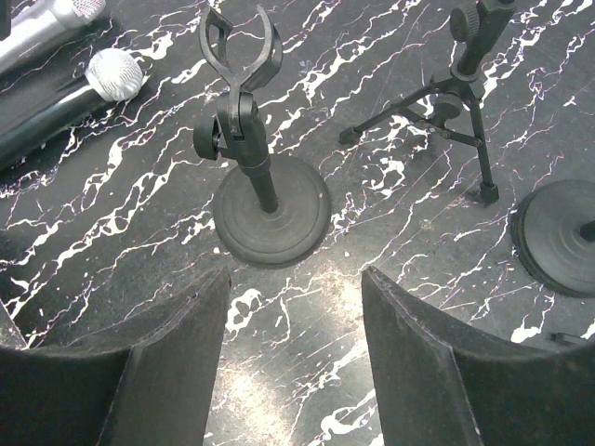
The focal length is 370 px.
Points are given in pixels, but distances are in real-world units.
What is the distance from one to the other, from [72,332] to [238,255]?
174 millimetres

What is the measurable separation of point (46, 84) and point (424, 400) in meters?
0.51

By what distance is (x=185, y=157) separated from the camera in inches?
15.15

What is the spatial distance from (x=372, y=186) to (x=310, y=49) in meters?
0.18

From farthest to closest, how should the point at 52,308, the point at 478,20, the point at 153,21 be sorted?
the point at 153,21, the point at 52,308, the point at 478,20

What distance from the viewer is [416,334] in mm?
81

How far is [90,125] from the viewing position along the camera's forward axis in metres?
0.40

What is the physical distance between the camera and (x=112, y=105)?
408 millimetres

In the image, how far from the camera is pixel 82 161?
0.39m

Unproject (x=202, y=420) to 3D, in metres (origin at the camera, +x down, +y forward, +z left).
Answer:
(0.059, 0.110, 0.029)

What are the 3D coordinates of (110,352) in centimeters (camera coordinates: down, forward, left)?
(2.1, 6.1, 3.2)

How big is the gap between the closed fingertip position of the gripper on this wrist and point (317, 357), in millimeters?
202

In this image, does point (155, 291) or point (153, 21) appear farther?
point (153, 21)

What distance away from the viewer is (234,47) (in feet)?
1.37

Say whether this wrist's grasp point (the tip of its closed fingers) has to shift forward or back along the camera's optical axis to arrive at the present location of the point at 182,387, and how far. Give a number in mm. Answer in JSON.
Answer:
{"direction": "back", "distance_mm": 58}

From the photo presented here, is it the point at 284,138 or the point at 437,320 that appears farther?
the point at 284,138

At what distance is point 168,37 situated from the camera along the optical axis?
42.6 cm

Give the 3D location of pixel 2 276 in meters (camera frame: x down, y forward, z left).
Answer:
(0.050, 0.364, 0.299)

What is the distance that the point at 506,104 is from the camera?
37.7 cm

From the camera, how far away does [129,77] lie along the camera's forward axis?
1.219 feet

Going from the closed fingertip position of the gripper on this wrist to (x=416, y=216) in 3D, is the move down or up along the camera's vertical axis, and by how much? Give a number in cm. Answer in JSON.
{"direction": "up", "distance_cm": 2.9}

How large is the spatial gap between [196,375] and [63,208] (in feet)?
1.17

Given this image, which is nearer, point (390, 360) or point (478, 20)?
point (390, 360)

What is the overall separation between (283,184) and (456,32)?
0.623 ft

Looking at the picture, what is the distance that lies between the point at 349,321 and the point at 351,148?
0.17m

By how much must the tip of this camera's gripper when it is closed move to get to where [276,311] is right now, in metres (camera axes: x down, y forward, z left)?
(0.059, 0.189, 0.018)

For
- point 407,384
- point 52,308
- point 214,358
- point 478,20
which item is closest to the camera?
point 407,384
